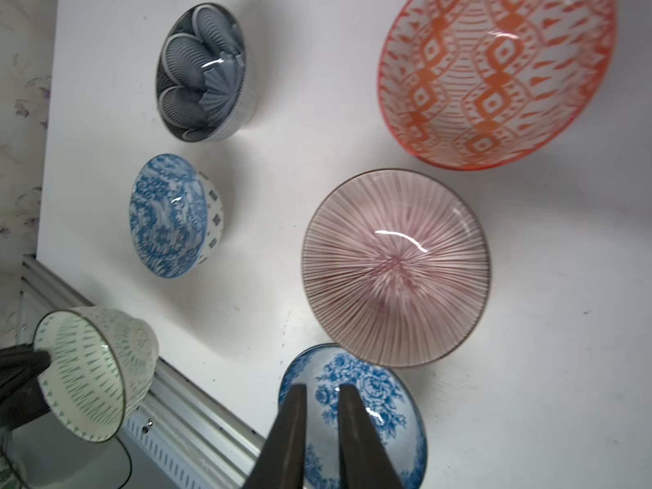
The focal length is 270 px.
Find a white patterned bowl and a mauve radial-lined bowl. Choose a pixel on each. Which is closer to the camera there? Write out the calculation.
White patterned bowl: at (82, 403), depth ≈ 26.0 cm
Mauve radial-lined bowl: at (397, 262), depth ≈ 22.1 cm
Comparison: 22.1 < 26.0
Closer to the camera: mauve radial-lined bowl
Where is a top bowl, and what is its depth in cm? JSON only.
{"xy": [492, 72], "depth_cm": 19.3}
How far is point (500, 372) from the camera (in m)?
0.208
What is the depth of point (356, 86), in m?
0.242
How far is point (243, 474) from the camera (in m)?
0.318
